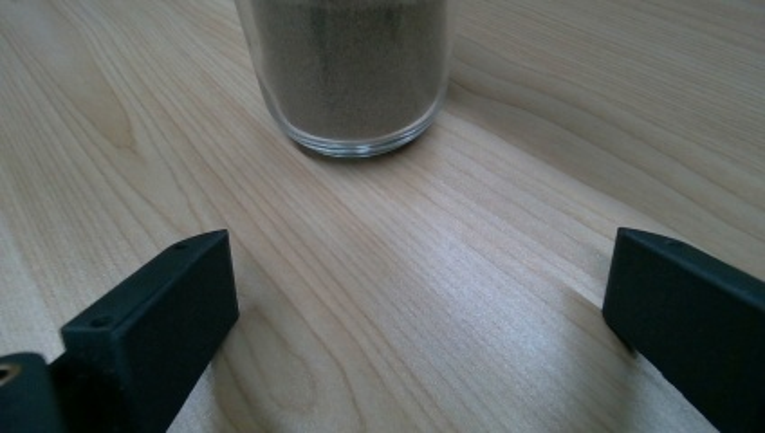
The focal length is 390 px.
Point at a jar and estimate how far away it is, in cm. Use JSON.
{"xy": [349, 55], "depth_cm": 11.9}
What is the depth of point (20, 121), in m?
0.164
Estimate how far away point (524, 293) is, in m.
0.120
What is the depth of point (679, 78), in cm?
19.0
